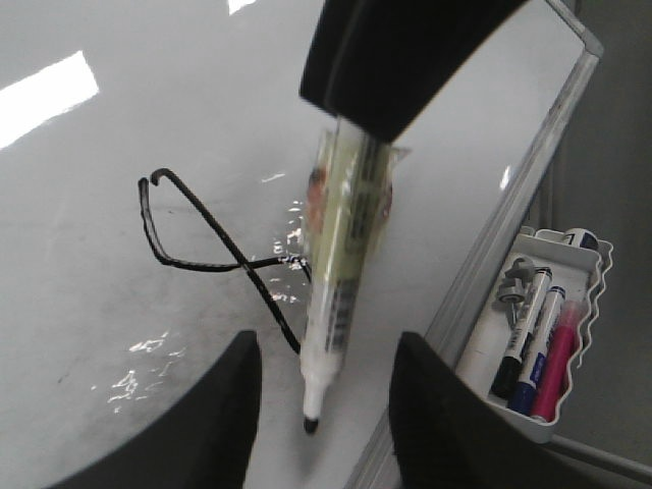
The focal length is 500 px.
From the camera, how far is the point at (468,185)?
0.322m
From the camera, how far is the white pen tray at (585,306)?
0.450m
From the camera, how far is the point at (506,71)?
0.411m
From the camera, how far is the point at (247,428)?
0.102m
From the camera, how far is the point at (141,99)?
0.225m
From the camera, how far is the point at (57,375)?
0.167m
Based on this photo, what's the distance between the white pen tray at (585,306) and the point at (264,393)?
0.357m
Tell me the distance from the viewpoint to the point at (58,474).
0.156m
